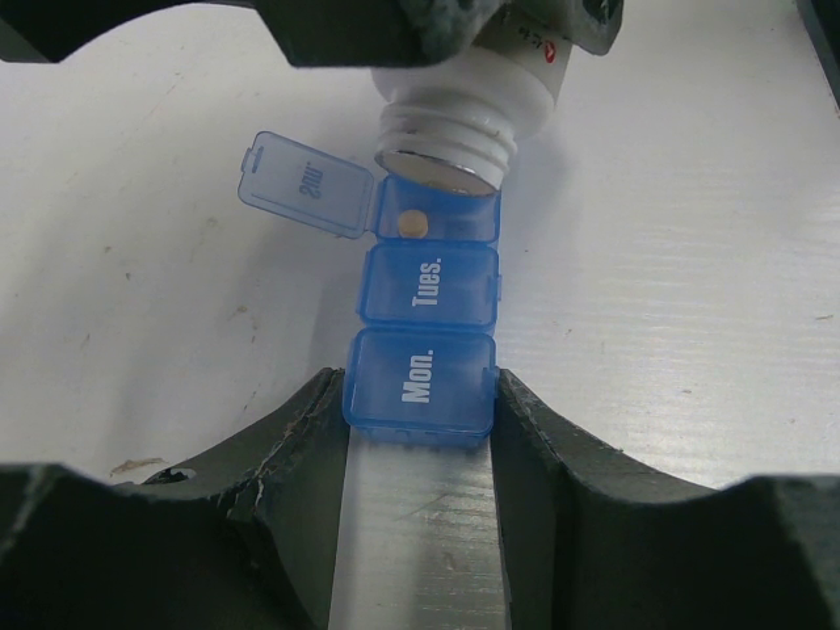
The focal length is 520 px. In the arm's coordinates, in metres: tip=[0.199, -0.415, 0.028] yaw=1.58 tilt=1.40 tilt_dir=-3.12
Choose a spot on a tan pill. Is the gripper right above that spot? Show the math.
Tan pill: at (412, 223)
Spot straight below the gripper: (420, 382)
Offset right in the image ≈ -0.002 m
Offset up in the image ≈ 0.047 m
Image right, in the arm's axes = (cos(yaw), sin(yaw)) = (cos(1.58), sin(1.58)) = (-0.009, 1.000)
Image up, in the arm's axes = (-sin(yaw), cos(yaw)) = (-1.000, -0.009)
Move = offset right × image right + offset up × image up = -0.002 × (-0.009, 1.000) + 0.047 × (-1.000, -0.009) = (-0.047, -0.002) m
Target = tip + move = (0.199, -0.415) + (-0.047, -0.002) = (0.152, -0.417) m
Length of the move = √((-0.047)² + (-0.002)²) = 0.047 m
Lined up (within 0.02 m)? 0.047 ≥ 0.02, so no
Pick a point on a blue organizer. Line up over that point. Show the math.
Blue organizer: at (421, 377)
Spot straight below the gripper: (420, 382)
Offset right in the image ≈ 0.002 m
Offset up in the image ≈ -0.005 m
Image right, in the arm's axes = (cos(yaw), sin(yaw)) = (cos(1.58), sin(1.58)) = (-0.009, 1.000)
Image up, in the arm's axes = (-sin(yaw), cos(yaw)) = (-1.000, -0.009)
Move = offset right × image right + offset up × image up = 0.002 × (-0.009, 1.000) + (-0.005) × (-1.000, -0.009) = (0.005, 0.002) m
Target = tip + move = (0.199, -0.415) + (0.005, 0.002) = (0.204, -0.413) m
Length of the move = √(0.005² + 0.002²) = 0.005 m
Lined up already (within 0.02 m)? 0.005 < 0.02, so yes
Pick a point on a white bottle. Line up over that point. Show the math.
White bottle: at (456, 117)
Spot straight below the gripper: (420, 382)
Offset right in the image ≈ 0.013 m
Offset up in the image ≈ 0.044 m
Image right, in the arm's axes = (cos(yaw), sin(yaw)) = (cos(1.58), sin(1.58)) = (-0.009, 1.000)
Image up, in the arm's axes = (-sin(yaw), cos(yaw)) = (-1.000, -0.009)
Move = offset right × image right + offset up × image up = 0.013 × (-0.009, 1.000) + 0.044 × (-1.000, -0.009) = (-0.044, 0.013) m
Target = tip + move = (0.199, -0.415) + (-0.044, 0.013) = (0.155, -0.402) m
Length of the move = √((-0.044)² + 0.013²) = 0.046 m
Lined up already (within 0.02 m)? 0.046 ≥ 0.02, so no
